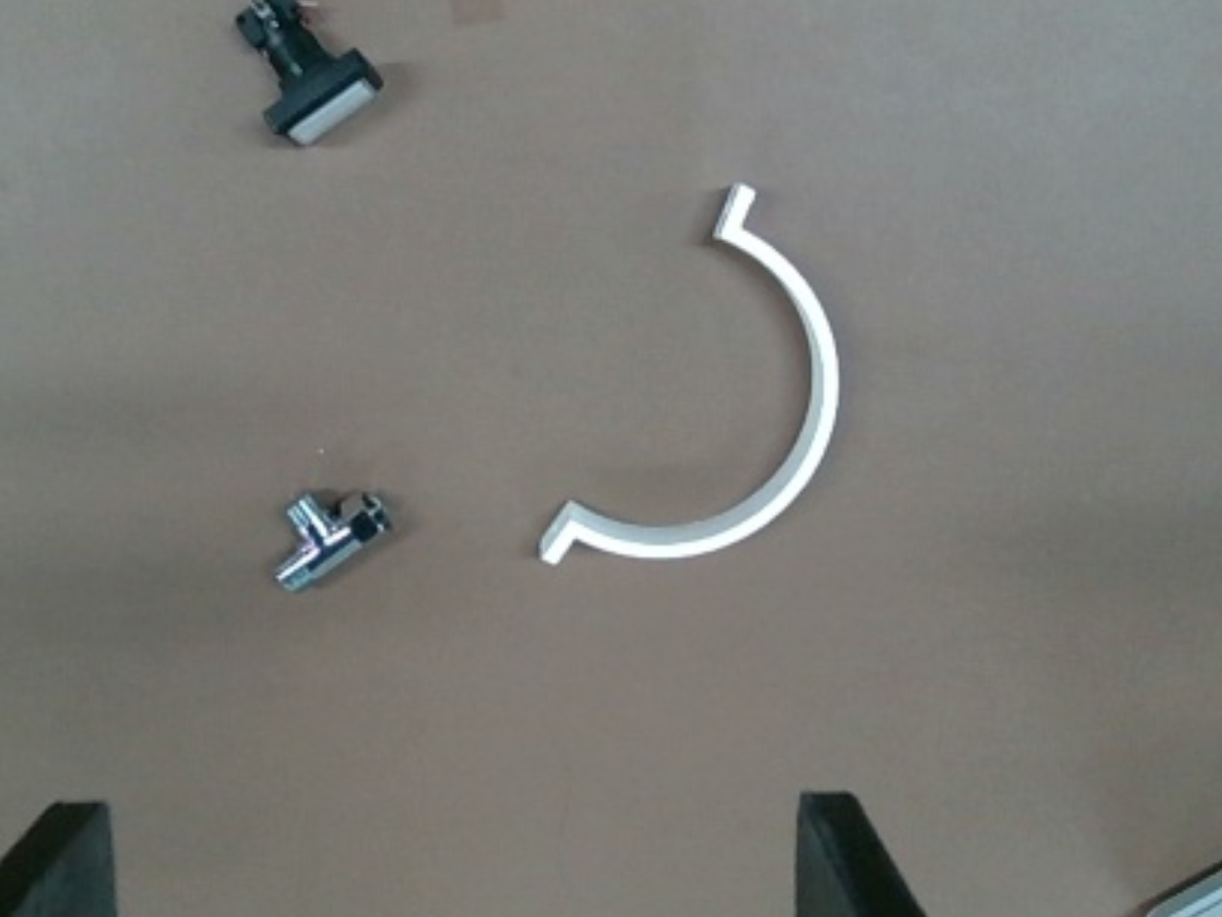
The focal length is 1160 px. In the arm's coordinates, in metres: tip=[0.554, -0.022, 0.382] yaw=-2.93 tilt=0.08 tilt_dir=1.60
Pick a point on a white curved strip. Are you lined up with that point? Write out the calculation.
White curved strip: at (825, 385)
Spot straight below the gripper: (524, 377)
Error right in the image ~ 0.137 m
Error up in the image ~ -0.004 m
Image right, in the arm's axes = (cos(yaw), sin(yaw)) = (cos(-2.93), sin(-2.93)) = (-0.978, -0.210)
Image up, in the arm's axes = (-sin(yaw), cos(yaw)) = (0.210, -0.978)
Move = error right * image right + error up * image up = 0.137 * (-0.978, -0.210) + (-0.004) * (0.210, -0.978) = (-0.135, -0.025) m
Goal = tip + move = (0.554, -0.022) + (-0.135, -0.025) = (0.419, -0.047) m
Distance to move = sqrt((-0.135)**2 + (-0.025)**2) = 0.137 m
Lined up (within 0.02 m)? 0.137 >= 0.02, so no
